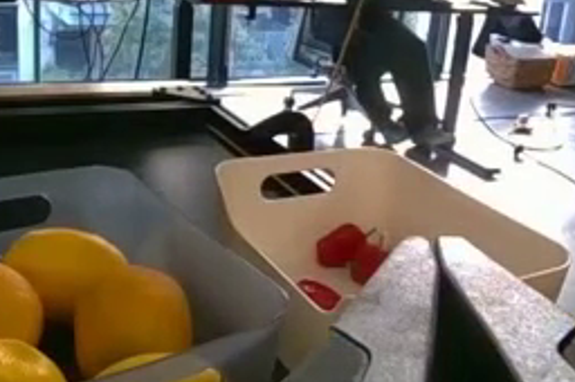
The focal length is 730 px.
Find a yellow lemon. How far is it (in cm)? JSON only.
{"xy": [64, 257], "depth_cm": 36.4}
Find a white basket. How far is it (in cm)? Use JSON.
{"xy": [389, 196], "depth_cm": 52.3}
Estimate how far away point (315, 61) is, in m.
3.95
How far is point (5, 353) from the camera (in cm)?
29.9
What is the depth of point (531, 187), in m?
3.24
